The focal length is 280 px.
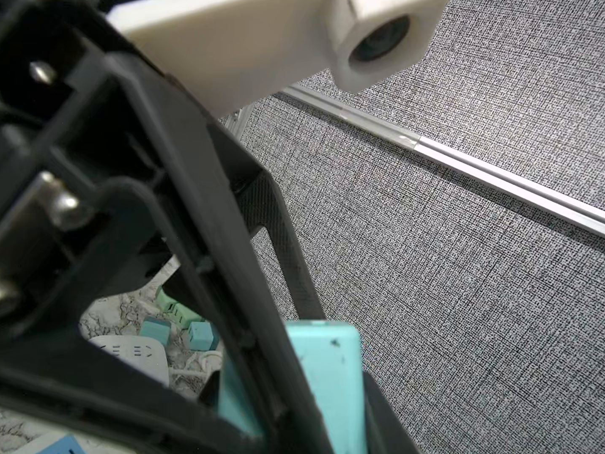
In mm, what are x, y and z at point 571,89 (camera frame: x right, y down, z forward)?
(433, -206, 466)

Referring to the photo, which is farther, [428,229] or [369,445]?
[428,229]

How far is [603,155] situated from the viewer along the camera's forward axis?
44.1 cm

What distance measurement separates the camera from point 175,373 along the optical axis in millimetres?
414

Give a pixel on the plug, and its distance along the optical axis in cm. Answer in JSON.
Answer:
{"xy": [335, 378], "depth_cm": 7.3}

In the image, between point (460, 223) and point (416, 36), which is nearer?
point (416, 36)

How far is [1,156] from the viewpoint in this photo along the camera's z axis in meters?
0.047

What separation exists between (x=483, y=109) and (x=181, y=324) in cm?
65.0

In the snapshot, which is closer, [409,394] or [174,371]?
[174,371]

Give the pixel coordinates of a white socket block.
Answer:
(134, 351)

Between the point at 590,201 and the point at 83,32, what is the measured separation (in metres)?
0.623

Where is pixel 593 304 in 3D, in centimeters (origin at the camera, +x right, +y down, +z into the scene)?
(43.6, 10.9, 43.3)

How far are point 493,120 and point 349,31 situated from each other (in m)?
0.568

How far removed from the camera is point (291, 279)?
0.360ft

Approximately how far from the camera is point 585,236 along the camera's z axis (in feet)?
1.461

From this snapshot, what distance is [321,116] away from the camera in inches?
27.71

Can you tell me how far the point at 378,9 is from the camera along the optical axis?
0.070 m

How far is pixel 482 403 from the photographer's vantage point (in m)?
0.486

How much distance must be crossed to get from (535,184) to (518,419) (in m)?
0.354
